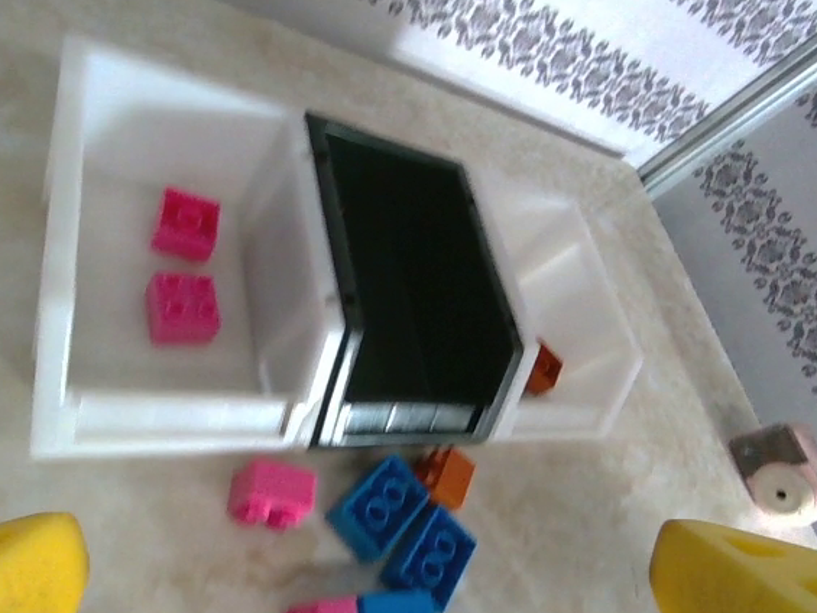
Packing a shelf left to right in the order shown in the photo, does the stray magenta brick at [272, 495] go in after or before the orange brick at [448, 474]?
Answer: before
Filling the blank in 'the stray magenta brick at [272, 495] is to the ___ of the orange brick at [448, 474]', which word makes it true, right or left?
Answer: left
